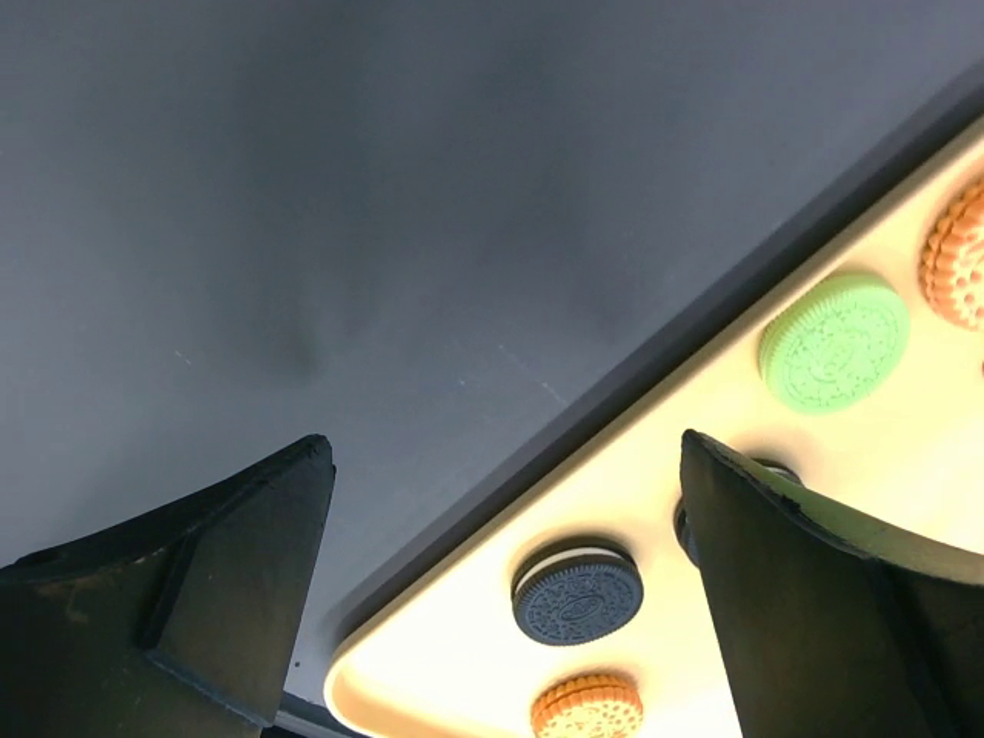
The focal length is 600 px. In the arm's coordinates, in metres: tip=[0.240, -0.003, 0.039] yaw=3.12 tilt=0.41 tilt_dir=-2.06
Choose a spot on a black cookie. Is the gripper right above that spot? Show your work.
Black cookie: at (578, 592)
Going straight down, the gripper lands at: (486, 389)
Error right in the image ≈ 0.029 m
Error up in the image ≈ -0.075 m
Image right, in the arm's axes = (cos(yaw), sin(yaw)) = (cos(3.12), sin(3.12)) = (-1.000, 0.022)
Image up, in the arm's axes = (-sin(yaw), cos(yaw)) = (-0.022, -1.000)
Move = error right × image right + error up × image up = 0.029 × (-1.000, 0.022) + (-0.075) × (-0.022, -1.000) = (-0.027, 0.076) m
Target = tip + move = (0.240, -0.003) + (-0.027, 0.076) = (0.213, 0.073) m
Length of the move = √((-0.027)² + 0.076²) = 0.081 m
Lined up (within 0.02 m)? 0.081 ≥ 0.02, so no
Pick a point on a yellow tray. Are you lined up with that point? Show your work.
Yellow tray: at (442, 664)
Going straight down, the gripper lands at: (486, 389)
Error right in the image ≈ -0.019 m
Error up in the image ≈ -0.122 m
Image right, in the arm's axes = (cos(yaw), sin(yaw)) = (cos(3.12), sin(3.12)) = (-1.000, 0.022)
Image up, in the arm's axes = (-sin(yaw), cos(yaw)) = (-0.022, -1.000)
Move = error right × image right + error up × image up = -0.019 × (-1.000, 0.022) + (-0.122) × (-0.022, -1.000) = (0.022, 0.122) m
Target = tip + move = (0.240, -0.003) + (0.022, 0.122) = (0.262, 0.119) m
Length of the move = √(0.022² + 0.122²) = 0.124 m
Lined up (within 0.02 m)? 0.124 ≥ 0.02, so no
